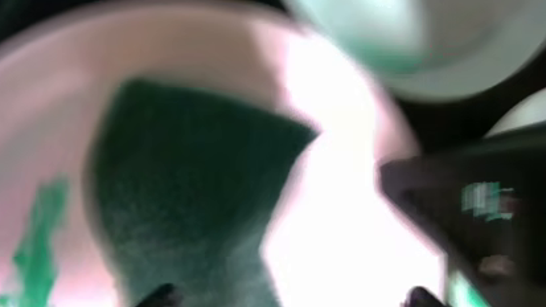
How far into the scene is the spot at (172, 212), counting from the camera?
A) 151 millimeters
B) 274 millimeters
C) 498 millimeters
A
How far into the scene is the spot at (391, 40), counting from the camera?
A) 357 millimeters
B) 191 millimeters
B
How far into the scene is the spot at (164, 277), counting from the camera?
A) 83 millimeters
B) 265 millimeters
C) 148 millimeters
C
